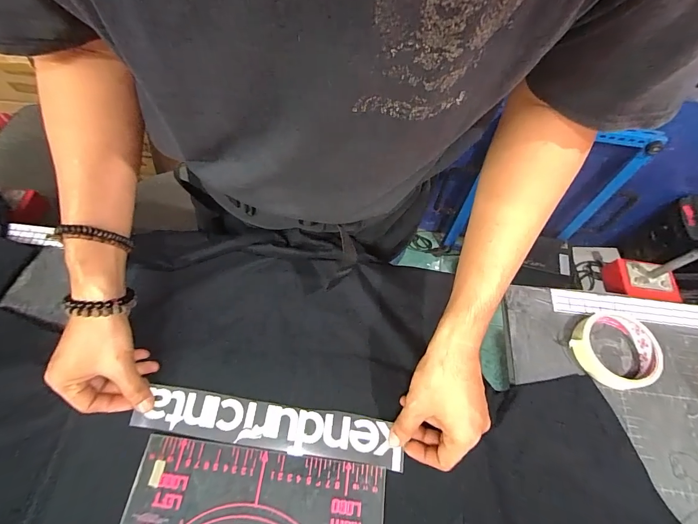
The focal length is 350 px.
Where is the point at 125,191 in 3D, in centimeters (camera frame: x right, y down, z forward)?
(-23.8, -7.5, 36.3)

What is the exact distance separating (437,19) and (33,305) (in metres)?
0.567

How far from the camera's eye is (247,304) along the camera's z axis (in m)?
0.456

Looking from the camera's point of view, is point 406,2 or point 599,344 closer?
point 406,2

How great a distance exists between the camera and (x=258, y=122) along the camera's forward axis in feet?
0.783

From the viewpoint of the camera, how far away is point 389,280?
1.579 feet

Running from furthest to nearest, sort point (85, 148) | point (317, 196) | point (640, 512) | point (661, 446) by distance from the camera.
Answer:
point (661, 446) > point (640, 512) > point (85, 148) > point (317, 196)

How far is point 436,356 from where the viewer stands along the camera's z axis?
1.103 feet

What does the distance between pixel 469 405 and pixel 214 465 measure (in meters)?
0.271

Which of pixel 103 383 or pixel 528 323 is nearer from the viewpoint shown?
pixel 103 383

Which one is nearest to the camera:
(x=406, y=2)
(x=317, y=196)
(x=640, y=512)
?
(x=406, y=2)

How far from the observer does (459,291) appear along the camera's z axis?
0.342m

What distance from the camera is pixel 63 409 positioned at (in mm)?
387

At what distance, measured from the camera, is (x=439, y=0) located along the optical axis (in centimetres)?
16.2

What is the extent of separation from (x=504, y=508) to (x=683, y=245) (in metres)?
1.235

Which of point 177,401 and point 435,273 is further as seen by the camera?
point 435,273

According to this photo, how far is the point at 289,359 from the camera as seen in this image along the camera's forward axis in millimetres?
429

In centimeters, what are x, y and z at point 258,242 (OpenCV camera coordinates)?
(-12.1, -2.6, 46.3)

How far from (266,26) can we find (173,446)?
0.406 m

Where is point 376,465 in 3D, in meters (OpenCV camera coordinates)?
(0.029, 0.218, 0.376)

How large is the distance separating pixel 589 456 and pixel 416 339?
0.712 feet

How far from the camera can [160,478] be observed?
360mm

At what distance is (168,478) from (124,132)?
36.2 centimetres
